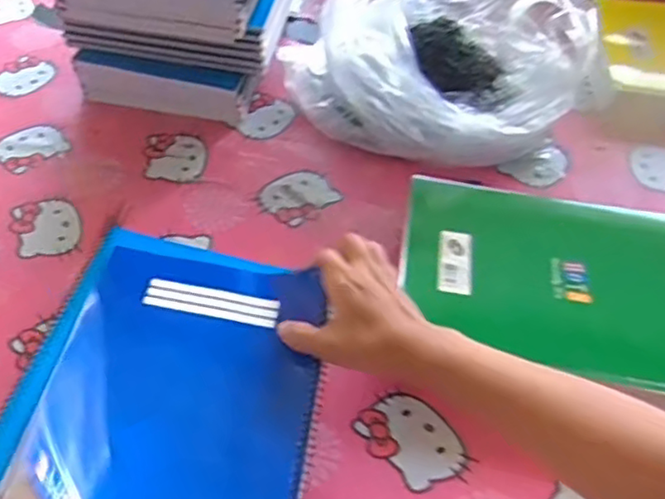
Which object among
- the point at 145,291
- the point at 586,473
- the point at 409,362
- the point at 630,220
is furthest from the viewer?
the point at 630,220

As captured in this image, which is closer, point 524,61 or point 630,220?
point 630,220

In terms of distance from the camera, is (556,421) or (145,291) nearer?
(556,421)

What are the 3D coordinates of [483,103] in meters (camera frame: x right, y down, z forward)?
(0.160, -0.160, 0.740)

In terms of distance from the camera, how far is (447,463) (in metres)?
0.540

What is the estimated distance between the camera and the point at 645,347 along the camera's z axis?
779 millimetres

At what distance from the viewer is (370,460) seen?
21.06 inches

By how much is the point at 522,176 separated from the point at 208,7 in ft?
1.324

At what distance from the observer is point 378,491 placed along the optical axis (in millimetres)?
519

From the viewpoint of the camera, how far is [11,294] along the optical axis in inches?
23.42

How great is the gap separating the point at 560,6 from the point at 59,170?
585 millimetres

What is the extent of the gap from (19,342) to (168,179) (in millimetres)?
245

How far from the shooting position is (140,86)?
0.768m

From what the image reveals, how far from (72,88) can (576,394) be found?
685 millimetres

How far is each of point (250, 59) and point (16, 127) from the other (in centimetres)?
29.8

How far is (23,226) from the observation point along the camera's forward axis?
0.650 meters

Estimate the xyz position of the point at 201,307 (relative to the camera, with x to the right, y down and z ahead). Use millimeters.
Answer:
(-112, 49, 530)

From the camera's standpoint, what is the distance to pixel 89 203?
677 mm

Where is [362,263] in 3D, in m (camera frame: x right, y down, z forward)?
(0.021, 0.011, 0.511)

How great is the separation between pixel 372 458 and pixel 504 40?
0.518 meters

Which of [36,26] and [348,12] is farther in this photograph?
[36,26]

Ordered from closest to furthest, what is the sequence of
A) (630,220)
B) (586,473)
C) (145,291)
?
(586,473) → (145,291) → (630,220)

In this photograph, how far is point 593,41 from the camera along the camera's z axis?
756 millimetres
